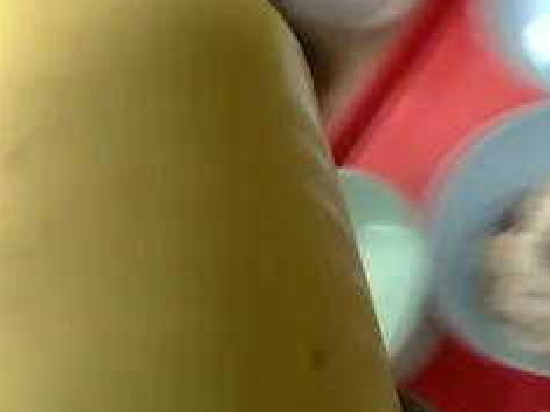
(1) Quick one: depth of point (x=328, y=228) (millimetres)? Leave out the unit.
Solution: 92
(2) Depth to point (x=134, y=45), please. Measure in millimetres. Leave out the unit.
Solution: 85
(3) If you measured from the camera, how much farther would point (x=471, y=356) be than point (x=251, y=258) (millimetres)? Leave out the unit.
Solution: 317
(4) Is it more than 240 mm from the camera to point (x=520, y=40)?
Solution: Yes
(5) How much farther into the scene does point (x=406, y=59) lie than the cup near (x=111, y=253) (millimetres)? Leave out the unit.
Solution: 411
